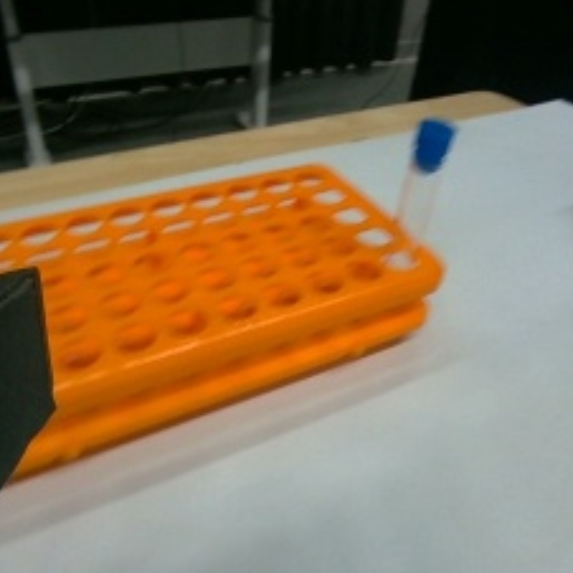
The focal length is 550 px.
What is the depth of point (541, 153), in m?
0.500
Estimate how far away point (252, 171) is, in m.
0.444
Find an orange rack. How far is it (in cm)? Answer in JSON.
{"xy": [226, 285], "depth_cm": 26.0}
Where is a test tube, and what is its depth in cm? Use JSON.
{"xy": [434, 133], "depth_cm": 23.1}
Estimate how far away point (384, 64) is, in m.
2.654
